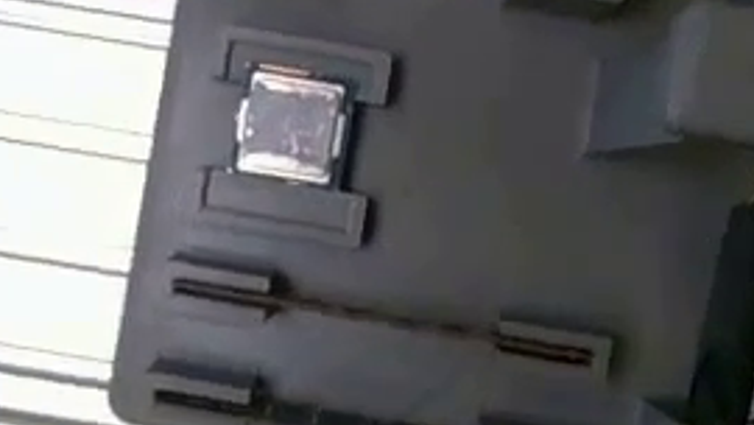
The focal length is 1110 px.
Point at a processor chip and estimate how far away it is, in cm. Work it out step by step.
Pixel: (294, 116)
Edges: (282, 180), (299, 75)
Apparent span = √((299 − 282)² + (180 − 75)²) = 106 px
True span ≈ 3.4 cm
Distance from the camera = focal length × true span ÷ apparent span = 1110 × 3.4 ÷ 106 = 35.6 cm
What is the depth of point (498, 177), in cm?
36.6
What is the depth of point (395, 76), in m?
0.365
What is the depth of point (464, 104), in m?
0.365
